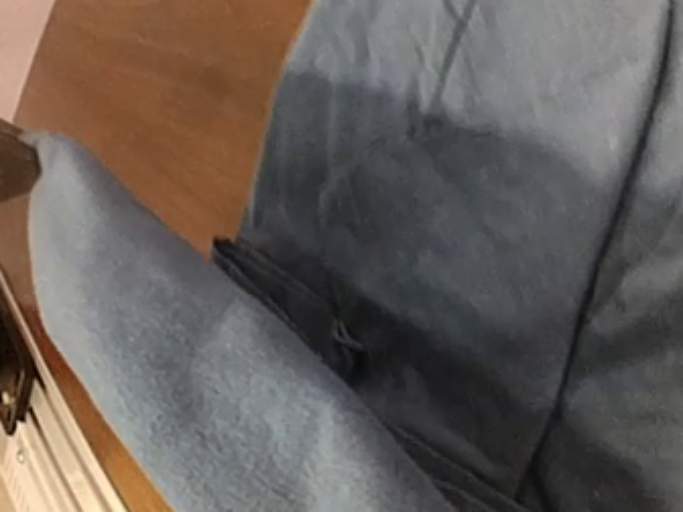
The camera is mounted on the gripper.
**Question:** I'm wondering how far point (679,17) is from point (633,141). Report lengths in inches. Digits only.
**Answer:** 1.5

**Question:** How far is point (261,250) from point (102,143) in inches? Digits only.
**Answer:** 8.5

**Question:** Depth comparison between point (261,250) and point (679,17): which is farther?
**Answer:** point (261,250)

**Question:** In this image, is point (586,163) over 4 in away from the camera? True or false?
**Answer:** True

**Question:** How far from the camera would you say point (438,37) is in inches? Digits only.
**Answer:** 9.3

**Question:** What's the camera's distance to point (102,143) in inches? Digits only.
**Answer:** 17.8

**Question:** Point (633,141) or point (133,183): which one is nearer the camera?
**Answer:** point (633,141)

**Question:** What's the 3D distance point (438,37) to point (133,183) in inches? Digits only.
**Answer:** 9.3

